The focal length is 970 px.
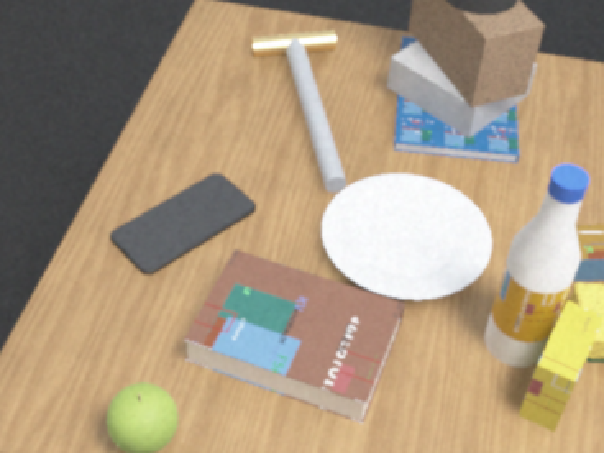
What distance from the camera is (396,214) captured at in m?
1.096

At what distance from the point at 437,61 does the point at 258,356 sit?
461 mm

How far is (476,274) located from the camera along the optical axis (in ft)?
3.371

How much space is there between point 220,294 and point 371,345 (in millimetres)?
157

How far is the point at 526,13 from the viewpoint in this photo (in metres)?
1.096

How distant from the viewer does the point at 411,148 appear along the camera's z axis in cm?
116.9

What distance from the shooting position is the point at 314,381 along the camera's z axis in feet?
2.976

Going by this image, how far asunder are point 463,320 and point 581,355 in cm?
15.1

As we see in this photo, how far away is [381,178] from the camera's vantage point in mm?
1119

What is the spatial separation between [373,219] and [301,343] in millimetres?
212

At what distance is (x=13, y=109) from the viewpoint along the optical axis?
224.9cm

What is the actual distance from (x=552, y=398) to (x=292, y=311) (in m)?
0.251

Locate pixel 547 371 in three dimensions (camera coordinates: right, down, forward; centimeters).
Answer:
(21.3, 12.6, 87.1)

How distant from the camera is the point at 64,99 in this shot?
2279mm

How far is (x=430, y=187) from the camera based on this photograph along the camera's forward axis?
1.114 m

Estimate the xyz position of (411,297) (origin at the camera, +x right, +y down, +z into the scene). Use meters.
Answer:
(0.110, 0.072, 1.003)

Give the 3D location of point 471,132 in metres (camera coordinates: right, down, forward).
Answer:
(0.201, -0.112, 1.168)
